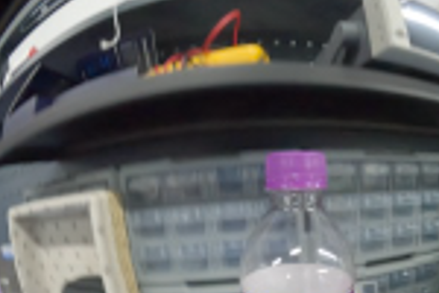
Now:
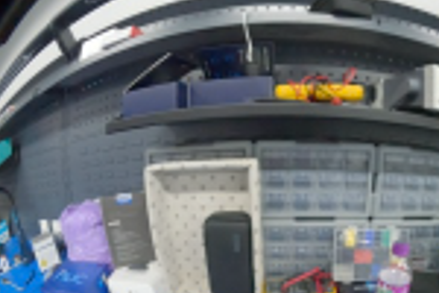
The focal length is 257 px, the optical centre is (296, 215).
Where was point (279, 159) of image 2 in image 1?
[150, 191]
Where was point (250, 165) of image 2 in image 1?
[88, 202]
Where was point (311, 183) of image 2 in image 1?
[205, 225]
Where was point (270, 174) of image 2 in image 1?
[141, 216]
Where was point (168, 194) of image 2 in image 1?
[40, 249]
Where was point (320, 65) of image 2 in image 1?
hidden
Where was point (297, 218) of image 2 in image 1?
[190, 283]
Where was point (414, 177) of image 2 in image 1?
[375, 197]
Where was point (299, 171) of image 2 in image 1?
[184, 207]
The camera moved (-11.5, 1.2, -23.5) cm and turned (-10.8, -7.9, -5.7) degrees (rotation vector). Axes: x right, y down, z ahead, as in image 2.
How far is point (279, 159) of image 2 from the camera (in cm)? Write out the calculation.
Same point in image 1: (150, 191)
Lens distortion: too large to triangulate
Depth by eye ~ 56.9 cm
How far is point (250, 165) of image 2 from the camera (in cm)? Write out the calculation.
Same point in image 1: (88, 202)
Lens distortion: too large to triangulate
Depth by eye ~ 48.1 cm
